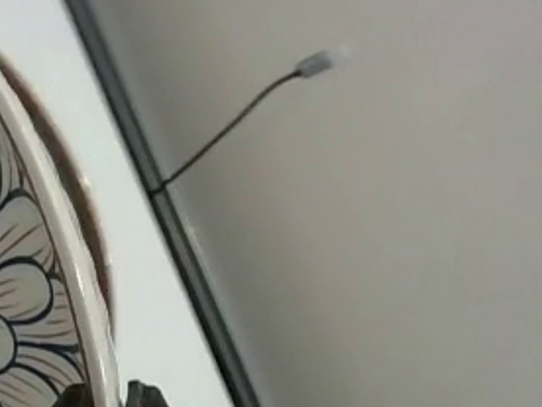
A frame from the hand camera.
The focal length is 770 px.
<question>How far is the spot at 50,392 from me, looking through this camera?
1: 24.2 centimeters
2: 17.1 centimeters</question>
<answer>2</answer>
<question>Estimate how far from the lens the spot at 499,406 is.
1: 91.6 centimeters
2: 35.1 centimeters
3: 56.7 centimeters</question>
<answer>1</answer>
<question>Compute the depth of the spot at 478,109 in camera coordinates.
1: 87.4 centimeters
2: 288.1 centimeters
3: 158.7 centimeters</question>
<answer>1</answer>
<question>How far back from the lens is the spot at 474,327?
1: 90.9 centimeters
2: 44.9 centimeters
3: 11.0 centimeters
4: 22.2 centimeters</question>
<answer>1</answer>
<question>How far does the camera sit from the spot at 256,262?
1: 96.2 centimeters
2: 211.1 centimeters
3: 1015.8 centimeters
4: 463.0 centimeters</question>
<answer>1</answer>
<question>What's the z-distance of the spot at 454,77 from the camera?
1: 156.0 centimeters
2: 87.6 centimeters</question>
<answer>2</answer>
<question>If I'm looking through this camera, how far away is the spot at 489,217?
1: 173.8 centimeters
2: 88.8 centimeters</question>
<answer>2</answer>
